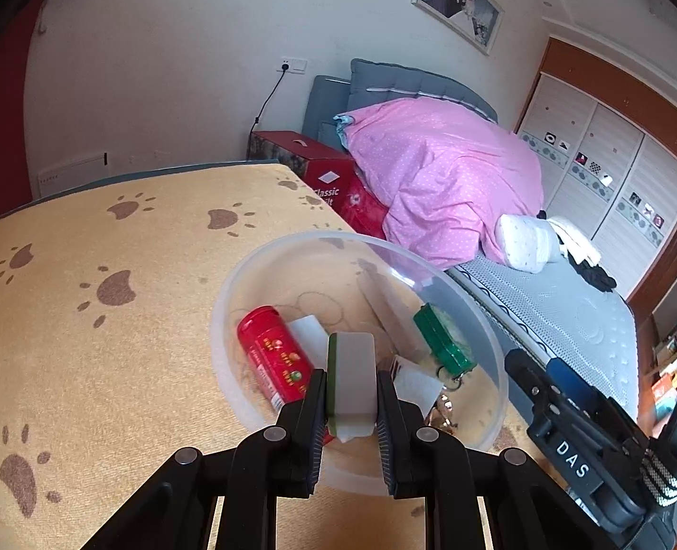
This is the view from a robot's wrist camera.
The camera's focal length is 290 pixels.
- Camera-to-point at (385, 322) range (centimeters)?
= 24.0
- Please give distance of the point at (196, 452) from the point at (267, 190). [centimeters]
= 36.6
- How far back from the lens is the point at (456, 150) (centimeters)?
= 101.2
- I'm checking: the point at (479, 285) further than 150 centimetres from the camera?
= No.
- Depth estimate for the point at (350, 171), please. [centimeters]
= 133.1
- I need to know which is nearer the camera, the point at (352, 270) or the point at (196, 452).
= point at (196, 452)
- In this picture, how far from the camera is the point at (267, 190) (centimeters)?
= 38.5
